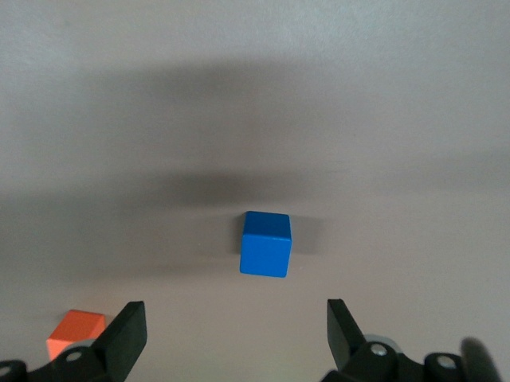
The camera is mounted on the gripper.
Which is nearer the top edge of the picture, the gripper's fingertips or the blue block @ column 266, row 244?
The blue block @ column 266, row 244 is nearer the top of the picture than the gripper's fingertips.
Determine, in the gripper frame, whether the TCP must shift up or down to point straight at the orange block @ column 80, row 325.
Go down.
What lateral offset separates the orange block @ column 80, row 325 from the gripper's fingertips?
From here, 22.3 centimeters to the left.
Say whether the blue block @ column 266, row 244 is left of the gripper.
no
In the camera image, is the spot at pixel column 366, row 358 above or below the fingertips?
The spot at pixel column 366, row 358 appears below the fingertips in the camera image.
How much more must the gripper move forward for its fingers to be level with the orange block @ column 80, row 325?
23.2 centimeters ahead.
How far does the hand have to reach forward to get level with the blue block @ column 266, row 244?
Roughly 14.7 centimeters ahead of the tips.
